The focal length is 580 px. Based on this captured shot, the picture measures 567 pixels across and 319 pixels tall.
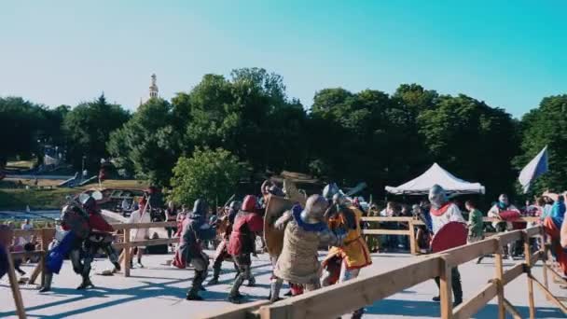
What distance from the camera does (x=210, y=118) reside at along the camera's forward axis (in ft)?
149

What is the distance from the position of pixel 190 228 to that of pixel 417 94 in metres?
53.7

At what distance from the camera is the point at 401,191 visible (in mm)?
24047

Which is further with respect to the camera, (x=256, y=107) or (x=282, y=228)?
(x=256, y=107)

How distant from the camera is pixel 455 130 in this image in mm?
46750

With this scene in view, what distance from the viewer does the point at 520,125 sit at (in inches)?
1941

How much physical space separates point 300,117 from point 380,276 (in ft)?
156

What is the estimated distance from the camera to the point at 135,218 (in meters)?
15.1

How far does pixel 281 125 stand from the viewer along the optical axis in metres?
47.0

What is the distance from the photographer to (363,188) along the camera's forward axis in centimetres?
4522

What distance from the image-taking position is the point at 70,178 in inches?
2517

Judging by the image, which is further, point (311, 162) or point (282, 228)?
point (311, 162)

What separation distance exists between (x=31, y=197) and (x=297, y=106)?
24.0 m

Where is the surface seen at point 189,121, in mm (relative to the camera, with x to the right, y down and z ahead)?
(-7829, -3155, 48219)

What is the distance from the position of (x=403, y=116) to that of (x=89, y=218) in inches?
1712

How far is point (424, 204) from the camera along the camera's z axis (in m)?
19.2

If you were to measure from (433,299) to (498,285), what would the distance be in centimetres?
388

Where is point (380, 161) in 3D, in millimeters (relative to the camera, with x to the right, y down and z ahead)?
(7946, 190, 47062)

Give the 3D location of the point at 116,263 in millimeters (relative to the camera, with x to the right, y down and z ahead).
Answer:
(-3380, 2100, 11656)

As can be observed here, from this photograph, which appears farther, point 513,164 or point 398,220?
point 513,164

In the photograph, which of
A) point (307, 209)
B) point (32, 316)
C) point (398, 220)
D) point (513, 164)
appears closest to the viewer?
point (307, 209)

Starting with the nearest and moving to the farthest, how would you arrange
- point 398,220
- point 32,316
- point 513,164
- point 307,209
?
point 307,209, point 32,316, point 398,220, point 513,164

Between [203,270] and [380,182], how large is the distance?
3807cm
